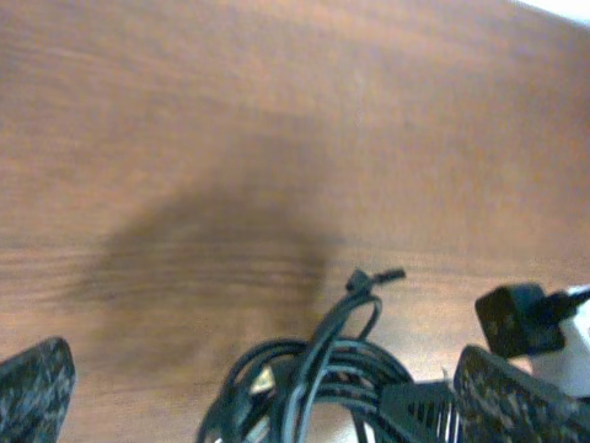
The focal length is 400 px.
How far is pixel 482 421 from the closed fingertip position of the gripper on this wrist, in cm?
4.8

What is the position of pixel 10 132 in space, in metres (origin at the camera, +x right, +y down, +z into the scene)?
(-0.199, -0.062, 0.267)

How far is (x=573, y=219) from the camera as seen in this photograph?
515 mm

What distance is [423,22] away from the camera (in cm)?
49.0

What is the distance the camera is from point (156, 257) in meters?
0.288

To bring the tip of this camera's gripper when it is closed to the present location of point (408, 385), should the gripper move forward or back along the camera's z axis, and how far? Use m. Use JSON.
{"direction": "forward", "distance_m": 0.122}

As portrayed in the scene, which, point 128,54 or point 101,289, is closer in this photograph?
point 101,289

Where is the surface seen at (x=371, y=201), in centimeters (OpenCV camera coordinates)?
(7.3, -1.9, 38.6)

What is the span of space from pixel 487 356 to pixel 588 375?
0.569ft

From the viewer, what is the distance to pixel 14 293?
0.244 metres

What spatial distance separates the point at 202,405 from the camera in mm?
277

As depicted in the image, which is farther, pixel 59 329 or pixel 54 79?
pixel 54 79

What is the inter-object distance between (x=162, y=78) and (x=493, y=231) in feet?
1.220

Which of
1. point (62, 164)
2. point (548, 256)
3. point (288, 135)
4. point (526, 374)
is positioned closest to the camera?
point (526, 374)

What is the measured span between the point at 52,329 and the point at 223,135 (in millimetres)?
193

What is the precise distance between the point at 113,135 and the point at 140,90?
0.047 meters

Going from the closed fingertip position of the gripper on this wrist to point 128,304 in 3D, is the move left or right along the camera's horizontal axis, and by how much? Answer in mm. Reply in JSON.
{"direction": "left", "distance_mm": 110}

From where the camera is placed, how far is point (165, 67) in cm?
33.0

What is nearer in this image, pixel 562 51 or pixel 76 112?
pixel 76 112

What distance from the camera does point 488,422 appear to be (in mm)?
87

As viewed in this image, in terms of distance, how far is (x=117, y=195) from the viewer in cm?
28.7

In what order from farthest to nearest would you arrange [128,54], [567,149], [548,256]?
[567,149]
[548,256]
[128,54]

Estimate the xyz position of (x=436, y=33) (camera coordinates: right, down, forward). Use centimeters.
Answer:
(17.3, -22.9, 49.5)

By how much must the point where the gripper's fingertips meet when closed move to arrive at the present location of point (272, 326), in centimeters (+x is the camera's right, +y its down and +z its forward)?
(-1.2, 4.9, 21.8)

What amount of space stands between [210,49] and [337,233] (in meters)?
0.199

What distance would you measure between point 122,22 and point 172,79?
62 mm

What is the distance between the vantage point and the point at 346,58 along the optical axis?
420 millimetres
